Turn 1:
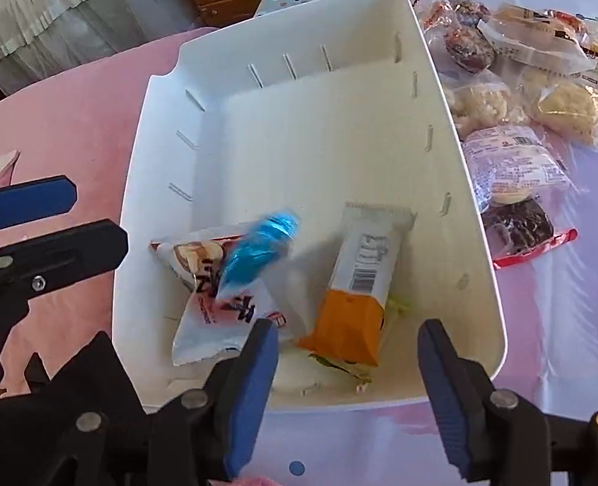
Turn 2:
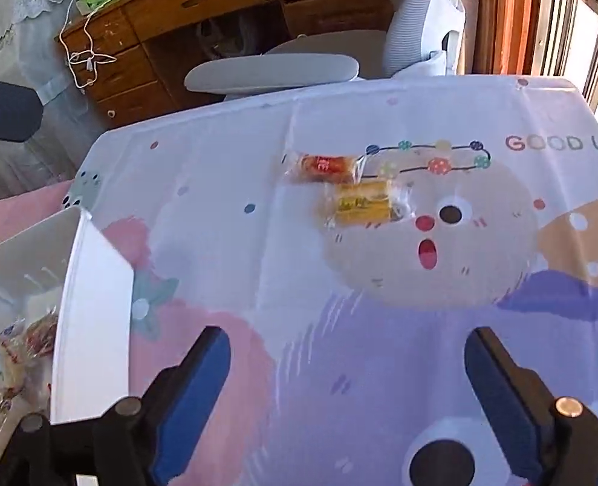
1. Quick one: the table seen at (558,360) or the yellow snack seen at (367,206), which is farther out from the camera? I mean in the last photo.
yellow snack
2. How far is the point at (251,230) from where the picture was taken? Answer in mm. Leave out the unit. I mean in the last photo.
316
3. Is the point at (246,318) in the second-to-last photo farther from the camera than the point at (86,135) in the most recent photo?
No.
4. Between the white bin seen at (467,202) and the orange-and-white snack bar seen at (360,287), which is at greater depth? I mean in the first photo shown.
orange-and-white snack bar
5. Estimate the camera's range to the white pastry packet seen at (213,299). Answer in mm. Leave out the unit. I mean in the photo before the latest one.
260
